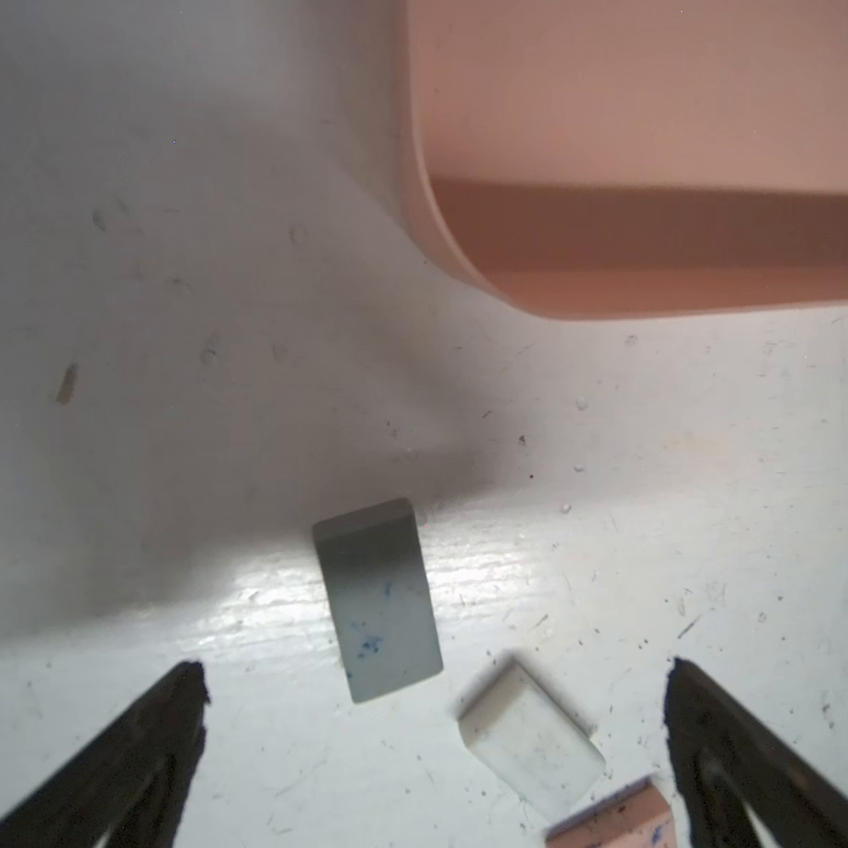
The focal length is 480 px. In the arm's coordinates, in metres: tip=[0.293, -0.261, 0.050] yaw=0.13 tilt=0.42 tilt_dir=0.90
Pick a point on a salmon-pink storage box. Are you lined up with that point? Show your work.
Salmon-pink storage box: pixel (709, 183)
Going straight down, the gripper lands at: (399, 610)
Gap right in the image ~ 0.087 m
Gap up in the image ~ 0.101 m
Image right, in the arm's axes = (cos(yaw), sin(yaw)) = (cos(0.13), sin(0.13)) = (0.992, 0.130)
Image up, in the arm's axes = (-sin(yaw), cos(yaw)) = (-0.130, 0.992)
Move = gap right * image right + gap up * image up = 0.087 * (0.992, 0.130) + 0.101 * (-0.130, 0.992) = (0.073, 0.112) m
Target = tip + move = (0.293, -0.261) + (0.073, 0.112) = (0.366, -0.149) m
Distance to move = sqrt(0.073**2 + 0.112**2) = 0.134 m
Lined up (within 0.02 m)? 0.134 >= 0.02, so no
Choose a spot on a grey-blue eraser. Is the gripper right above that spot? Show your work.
Grey-blue eraser: pixel (384, 598)
Going straight down, the gripper lands at: (399, 610)
Gap right in the image ~ -0.004 m
Gap up in the image ~ 0.003 m
Image right, in the arm's axes = (cos(yaw), sin(yaw)) = (cos(0.13), sin(0.13)) = (0.992, 0.130)
Image up, in the arm's axes = (-sin(yaw), cos(yaw)) = (-0.130, 0.992)
Move = gap right * image right + gap up * image up = -0.004 * (0.992, 0.130) + 0.003 * (-0.130, 0.992) = (-0.004, 0.002) m
Target = tip + move = (0.293, -0.261) + (-0.004, 0.002) = (0.289, -0.259) m
Distance to move = sqrt((-0.004)**2 + 0.002**2) = 0.004 m
Lined up (within 0.02 m)? 0.004 < 0.02, so yes
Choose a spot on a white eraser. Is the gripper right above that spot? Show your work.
White eraser: pixel (529, 733)
Going straight down, the gripper lands at: (399, 610)
Gap right in the image ~ 0.038 m
Gap up in the image ~ -0.043 m
Image right, in the arm's axes = (cos(yaw), sin(yaw)) = (cos(0.13), sin(0.13)) = (0.992, 0.130)
Image up, in the arm's axes = (-sin(yaw), cos(yaw)) = (-0.130, 0.992)
Move = gap right * image right + gap up * image up = 0.038 * (0.992, 0.130) + (-0.043) * (-0.130, 0.992) = (0.043, -0.038) m
Target = tip + move = (0.293, -0.261) + (0.043, -0.038) = (0.336, -0.299) m
Distance to move = sqrt(0.043**2 + (-0.038)**2) = 0.057 m
Lined up (within 0.02 m)? 0.057 >= 0.02, so no
